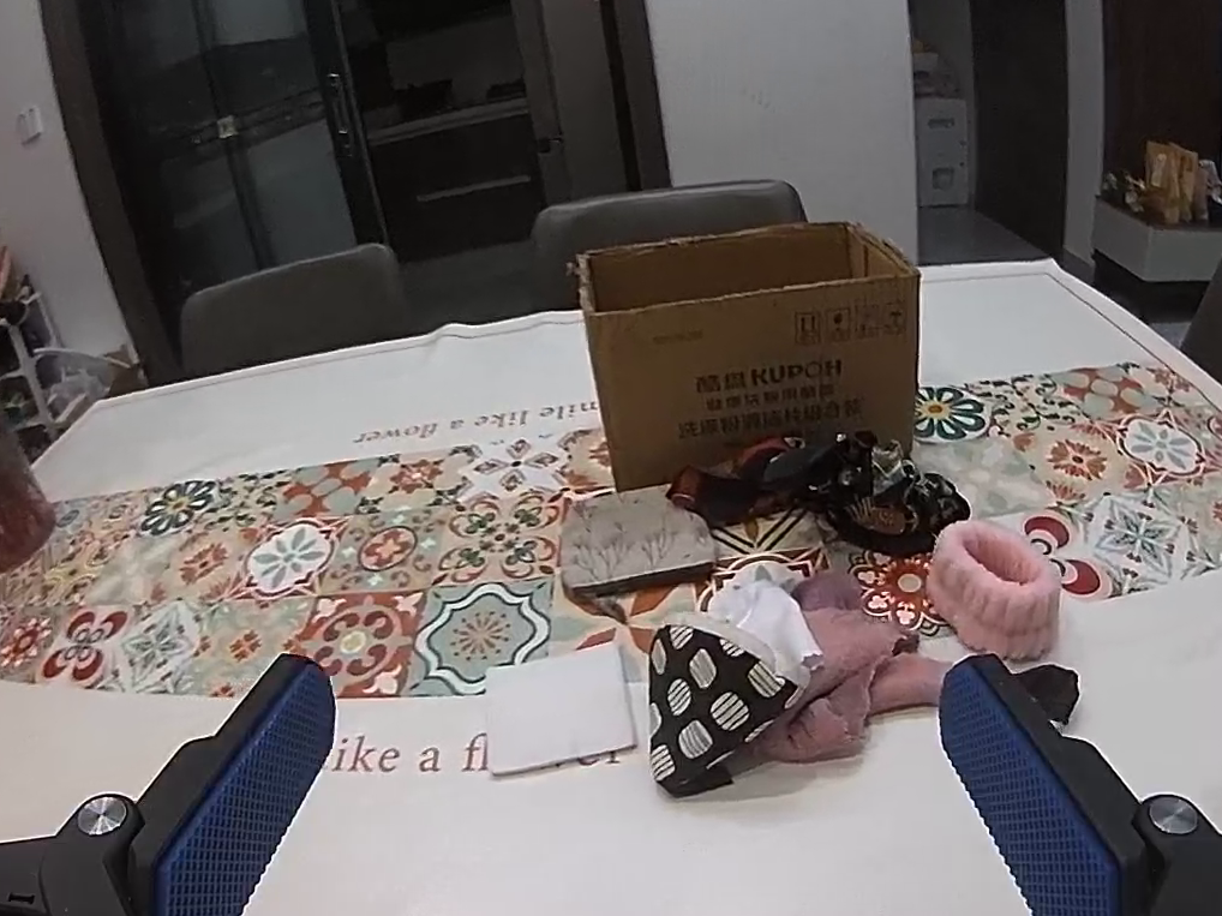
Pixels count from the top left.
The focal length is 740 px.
Accounting for perspective, the smaller of the black-and-white spotted cloth at (720,687) and the cardboard box at (720,341) is the black-and-white spotted cloth.
Judged by distance to the camera, the cardboard box at (720,341) versus the black-and-white spotted cloth at (720,687) is farther.
Going from the cardboard box at (720,341) to the white cloth at (555,710) in camera left/right, up/down and forward/back terms: 0.10 m to the left, 0.21 m down and 0.09 m back.
In image terms, the vertical direction the cardboard box at (720,341) must move to reach the black-and-white spotted cloth at (720,687) is down.
